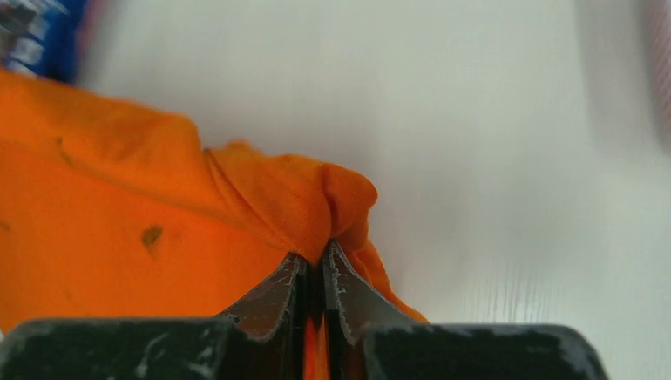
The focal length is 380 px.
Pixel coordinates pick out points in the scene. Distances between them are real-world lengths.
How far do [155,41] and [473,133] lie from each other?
0.412 meters

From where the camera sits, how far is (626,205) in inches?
12.74

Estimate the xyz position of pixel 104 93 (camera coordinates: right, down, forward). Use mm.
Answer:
(-305, -127, 487)

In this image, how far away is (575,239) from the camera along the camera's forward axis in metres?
0.327

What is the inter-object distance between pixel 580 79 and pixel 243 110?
0.344m

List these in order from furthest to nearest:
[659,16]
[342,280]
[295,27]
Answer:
1. [295,27]
2. [659,16]
3. [342,280]

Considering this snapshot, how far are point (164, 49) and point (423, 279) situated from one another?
421 mm

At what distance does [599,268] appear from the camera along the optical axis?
0.318m

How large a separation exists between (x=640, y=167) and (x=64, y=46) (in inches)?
25.50

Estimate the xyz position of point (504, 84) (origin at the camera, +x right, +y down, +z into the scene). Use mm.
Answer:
(164, -102, 370)

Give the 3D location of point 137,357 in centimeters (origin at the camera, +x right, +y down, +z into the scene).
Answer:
(-1.7, 1.4, 3.1)

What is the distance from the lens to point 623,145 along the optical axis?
33.4cm

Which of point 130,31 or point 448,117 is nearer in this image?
point 448,117

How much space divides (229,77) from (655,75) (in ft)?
1.401

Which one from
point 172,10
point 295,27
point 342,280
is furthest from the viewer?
point 172,10

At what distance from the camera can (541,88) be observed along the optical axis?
36.1cm

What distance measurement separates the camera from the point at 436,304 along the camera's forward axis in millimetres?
341

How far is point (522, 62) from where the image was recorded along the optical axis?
14.59 inches

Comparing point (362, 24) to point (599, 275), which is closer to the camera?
point (599, 275)

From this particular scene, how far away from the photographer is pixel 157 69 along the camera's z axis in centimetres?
47.5

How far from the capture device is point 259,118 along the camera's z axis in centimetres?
42.4

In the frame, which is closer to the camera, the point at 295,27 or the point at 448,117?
the point at 448,117

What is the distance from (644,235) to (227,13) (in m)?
0.495
